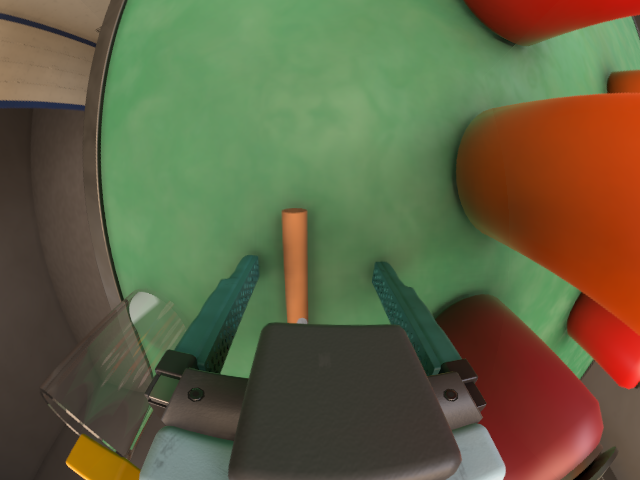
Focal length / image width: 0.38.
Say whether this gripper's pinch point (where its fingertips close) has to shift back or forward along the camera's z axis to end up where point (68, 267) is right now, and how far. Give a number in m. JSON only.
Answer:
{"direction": "forward", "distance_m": 0.834}

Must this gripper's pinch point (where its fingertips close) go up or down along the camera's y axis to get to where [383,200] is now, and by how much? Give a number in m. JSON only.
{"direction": "up", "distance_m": 0.047}

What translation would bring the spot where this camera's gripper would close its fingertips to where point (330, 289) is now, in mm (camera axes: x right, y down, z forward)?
(10, 16, 7)

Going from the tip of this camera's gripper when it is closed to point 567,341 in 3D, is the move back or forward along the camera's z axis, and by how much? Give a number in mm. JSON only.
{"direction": "forward", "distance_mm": 66}

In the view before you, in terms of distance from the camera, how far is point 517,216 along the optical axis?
0.294 ft

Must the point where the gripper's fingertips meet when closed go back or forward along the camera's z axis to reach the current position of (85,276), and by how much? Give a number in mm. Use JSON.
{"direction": "forward", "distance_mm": 856}

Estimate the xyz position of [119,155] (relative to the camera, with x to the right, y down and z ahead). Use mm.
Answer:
(-158, -66, 135)

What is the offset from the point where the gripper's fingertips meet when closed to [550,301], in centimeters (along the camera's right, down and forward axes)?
(28.9, 5.6, 2.8)

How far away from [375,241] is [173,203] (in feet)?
0.481

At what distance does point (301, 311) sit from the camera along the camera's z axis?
0.162m

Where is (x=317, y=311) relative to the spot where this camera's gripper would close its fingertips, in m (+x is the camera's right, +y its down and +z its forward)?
(0.000, 0.034, 0.013)

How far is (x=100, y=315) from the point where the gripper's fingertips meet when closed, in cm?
185.9

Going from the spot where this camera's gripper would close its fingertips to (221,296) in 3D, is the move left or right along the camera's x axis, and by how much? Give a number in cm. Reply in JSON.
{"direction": "left", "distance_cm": 4.5}

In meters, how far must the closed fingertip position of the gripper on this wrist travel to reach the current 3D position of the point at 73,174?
1.600

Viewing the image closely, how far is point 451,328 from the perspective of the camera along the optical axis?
156 mm

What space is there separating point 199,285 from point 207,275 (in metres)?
0.013

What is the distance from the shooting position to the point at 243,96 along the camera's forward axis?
13.0 centimetres

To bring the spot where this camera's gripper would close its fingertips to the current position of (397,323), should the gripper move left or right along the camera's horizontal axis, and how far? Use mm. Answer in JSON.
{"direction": "right", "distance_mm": 42}

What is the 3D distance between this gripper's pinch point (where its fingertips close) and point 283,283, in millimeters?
27

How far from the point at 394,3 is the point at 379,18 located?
0.071 feet
